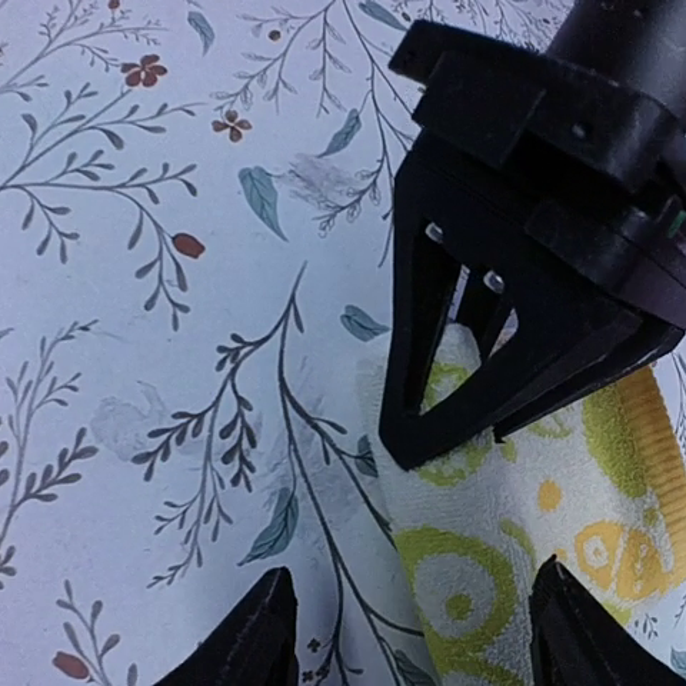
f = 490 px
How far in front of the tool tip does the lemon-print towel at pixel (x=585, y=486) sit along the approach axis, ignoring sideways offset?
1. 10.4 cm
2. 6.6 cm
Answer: 2. 6.6 cm
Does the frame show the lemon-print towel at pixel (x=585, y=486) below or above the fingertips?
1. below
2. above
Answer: 2. above
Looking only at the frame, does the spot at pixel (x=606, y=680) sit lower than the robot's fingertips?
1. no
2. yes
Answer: 2. yes
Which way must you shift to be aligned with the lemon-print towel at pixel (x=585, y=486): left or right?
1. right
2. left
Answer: 1. right
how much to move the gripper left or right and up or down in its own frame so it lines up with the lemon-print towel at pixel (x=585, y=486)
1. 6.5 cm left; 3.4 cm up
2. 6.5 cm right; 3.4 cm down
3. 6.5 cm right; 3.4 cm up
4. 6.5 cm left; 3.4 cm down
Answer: 2. 6.5 cm right; 3.4 cm down
